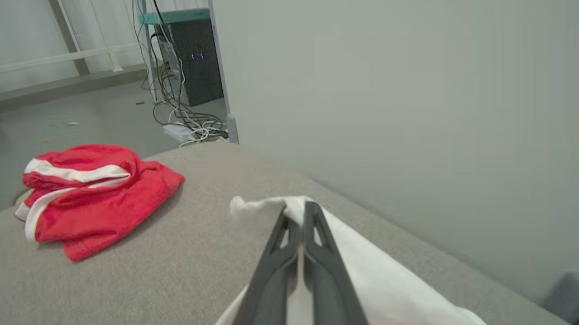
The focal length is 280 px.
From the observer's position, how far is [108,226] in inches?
11.08

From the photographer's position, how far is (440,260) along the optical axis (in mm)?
242

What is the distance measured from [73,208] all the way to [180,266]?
5.99 inches

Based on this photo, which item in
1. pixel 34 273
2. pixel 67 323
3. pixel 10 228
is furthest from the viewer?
pixel 10 228

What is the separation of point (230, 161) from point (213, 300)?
257 millimetres

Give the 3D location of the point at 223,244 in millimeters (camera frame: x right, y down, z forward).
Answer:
(-65, 81, 268)

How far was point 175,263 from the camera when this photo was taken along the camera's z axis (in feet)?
0.817

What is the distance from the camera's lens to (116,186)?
0.308 metres

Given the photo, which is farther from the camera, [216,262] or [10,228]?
[10,228]

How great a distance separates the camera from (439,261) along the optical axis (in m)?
0.240

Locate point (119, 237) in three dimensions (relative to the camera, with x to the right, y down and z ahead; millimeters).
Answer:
(-174, 76, 277)

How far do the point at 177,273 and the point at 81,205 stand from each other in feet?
0.499

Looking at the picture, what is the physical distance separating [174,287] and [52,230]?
158mm

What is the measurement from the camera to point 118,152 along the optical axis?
35.6cm

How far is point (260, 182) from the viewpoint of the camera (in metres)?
0.378

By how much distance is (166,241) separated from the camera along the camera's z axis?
0.912 feet

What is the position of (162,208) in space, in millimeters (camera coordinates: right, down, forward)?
(-153, 55, 330)

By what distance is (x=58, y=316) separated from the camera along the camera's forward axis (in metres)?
0.211

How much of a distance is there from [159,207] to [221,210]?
80 mm

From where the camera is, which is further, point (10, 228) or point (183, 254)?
point (10, 228)

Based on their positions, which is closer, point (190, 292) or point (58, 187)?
point (190, 292)

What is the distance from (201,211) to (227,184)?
0.063 m

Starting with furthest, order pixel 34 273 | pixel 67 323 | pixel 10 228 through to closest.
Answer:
pixel 10 228
pixel 34 273
pixel 67 323
